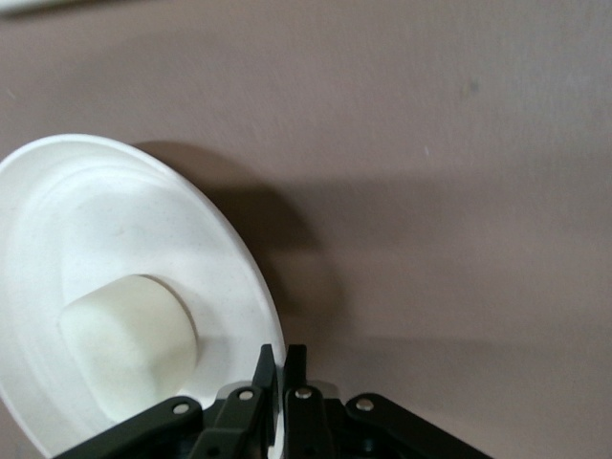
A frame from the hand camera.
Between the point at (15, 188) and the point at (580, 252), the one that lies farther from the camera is the point at (15, 188).
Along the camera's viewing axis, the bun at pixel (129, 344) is 15.7 cm out.
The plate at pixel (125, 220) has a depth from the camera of 17.4 cm.
